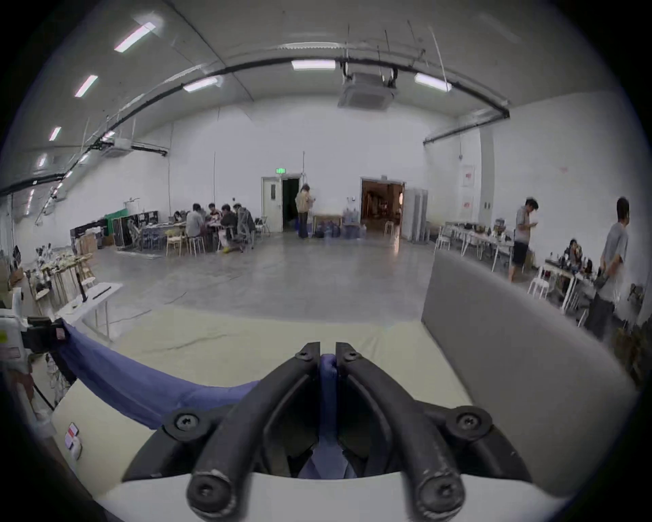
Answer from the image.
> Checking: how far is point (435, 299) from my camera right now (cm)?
around 96.2 centimetres
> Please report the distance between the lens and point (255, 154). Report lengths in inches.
around 236.3 inches
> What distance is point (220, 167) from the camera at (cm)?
around 606.7 centimetres
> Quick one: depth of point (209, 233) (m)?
around 4.434 metres
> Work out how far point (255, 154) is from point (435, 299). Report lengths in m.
around 7.221 metres
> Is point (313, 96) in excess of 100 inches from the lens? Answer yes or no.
yes
